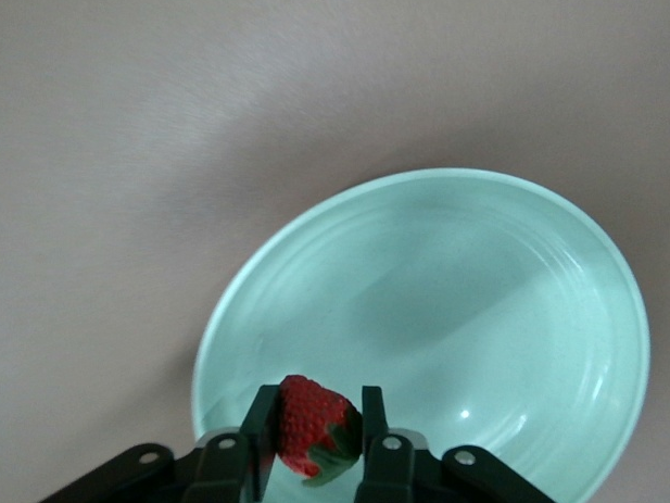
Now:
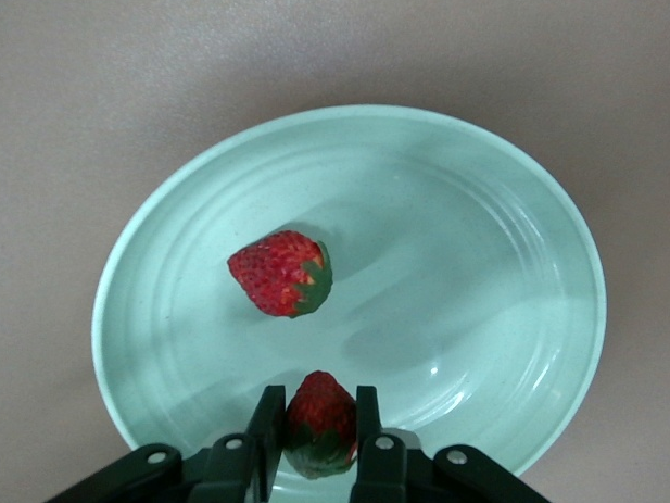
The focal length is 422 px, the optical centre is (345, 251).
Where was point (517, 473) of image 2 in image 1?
[589, 493]
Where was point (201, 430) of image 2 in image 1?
[281, 479]
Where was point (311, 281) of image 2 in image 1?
moved
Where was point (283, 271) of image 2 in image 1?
moved
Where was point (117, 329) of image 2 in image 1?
[209, 384]
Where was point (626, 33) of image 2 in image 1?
[618, 83]
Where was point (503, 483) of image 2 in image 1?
on the gripper
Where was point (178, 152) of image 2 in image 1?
[251, 221]
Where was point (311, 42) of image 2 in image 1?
[358, 119]
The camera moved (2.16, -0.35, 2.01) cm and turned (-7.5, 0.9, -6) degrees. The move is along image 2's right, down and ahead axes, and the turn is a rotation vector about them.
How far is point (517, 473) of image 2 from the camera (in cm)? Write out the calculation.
Match in image 1: (589, 493)
Lens distortion: small
With the camera's turn undone = (589, 493) rotated by (7.5, -0.9, 6) degrees = (543, 444)
Disparity in y = 444 - 473 = -29 px
Pixels from centre = 444 - 251 = 193 px
Depth = (focal length * move down - pixels from centre * move ahead) / disparity = (422 * (-0.35) - 193 * 2.01) / (-29) = (-147.7 - 387.93) / (-29) = -535.63 / (-29) = 18.5 cm
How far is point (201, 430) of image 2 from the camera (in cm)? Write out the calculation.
Match in image 1: (281, 479)
Lens distortion: small
With the camera's turn undone = (281, 479) rotated by (7.5, -0.9, 6) degrees = (259, 405)
Disparity in x = 259 - 201 = 58 px
Pixels from centre = 259 - 345 = -86 px
Depth = (focal length * move right - pixels from centre * move ahead) / disparity = (422 * 2.16 - (-86) * 2.01) / 58 = (911.52 - (-172.86)) / 58 = 1084.38 / 58 = 18.7 cm
